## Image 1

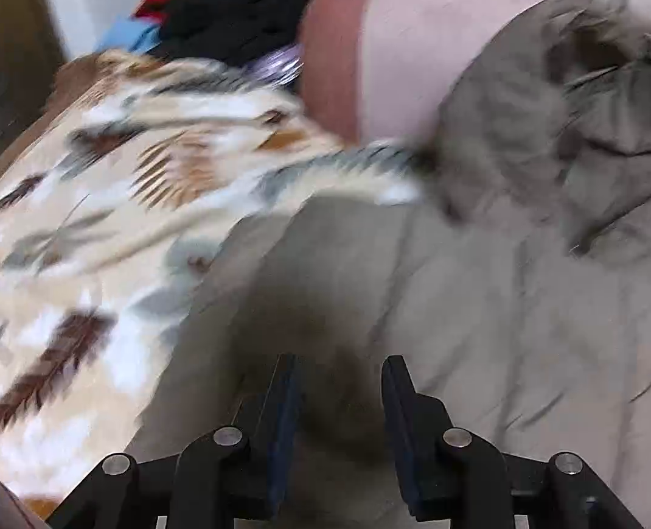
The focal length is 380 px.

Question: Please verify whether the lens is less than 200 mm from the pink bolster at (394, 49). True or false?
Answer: False

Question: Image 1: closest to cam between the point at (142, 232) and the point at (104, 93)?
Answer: The point at (142, 232)

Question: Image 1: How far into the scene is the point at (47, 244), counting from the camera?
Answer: 347 mm

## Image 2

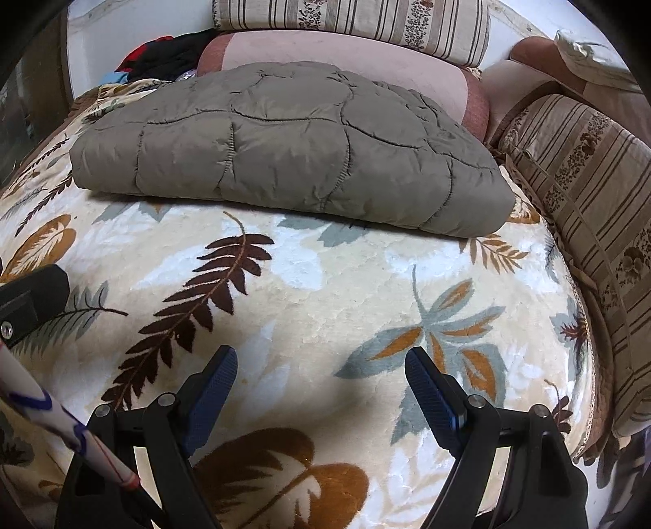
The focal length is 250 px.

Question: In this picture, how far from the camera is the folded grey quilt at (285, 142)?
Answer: 178 mm

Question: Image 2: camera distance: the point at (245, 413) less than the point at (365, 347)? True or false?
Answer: True

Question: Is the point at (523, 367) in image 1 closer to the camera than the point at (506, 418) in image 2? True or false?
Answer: False

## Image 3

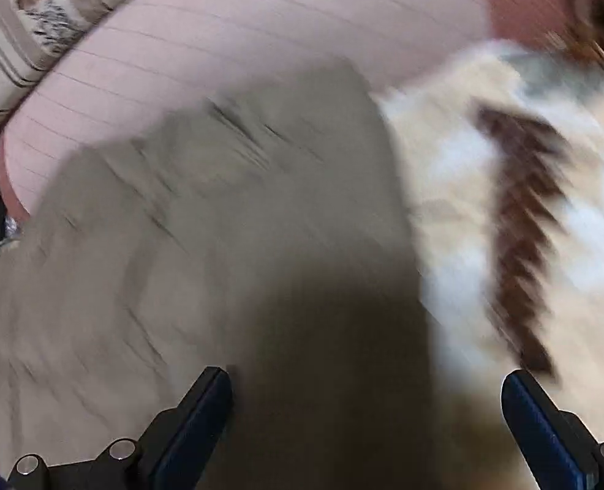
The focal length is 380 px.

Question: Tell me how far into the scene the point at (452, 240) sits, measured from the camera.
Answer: 208 mm

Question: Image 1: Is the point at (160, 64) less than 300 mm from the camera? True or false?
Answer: False

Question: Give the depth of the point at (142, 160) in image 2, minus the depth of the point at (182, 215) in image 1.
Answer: -171 mm

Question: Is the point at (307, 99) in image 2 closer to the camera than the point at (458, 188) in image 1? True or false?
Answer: True

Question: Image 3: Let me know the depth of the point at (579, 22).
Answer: 256 mm

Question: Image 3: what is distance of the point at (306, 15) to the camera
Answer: 288 mm

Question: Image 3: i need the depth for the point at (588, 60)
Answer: 237 mm

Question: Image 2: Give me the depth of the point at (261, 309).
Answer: 179 mm

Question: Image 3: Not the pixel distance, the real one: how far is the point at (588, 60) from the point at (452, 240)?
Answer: 238 mm

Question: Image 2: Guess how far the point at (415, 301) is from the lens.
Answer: 206 mm

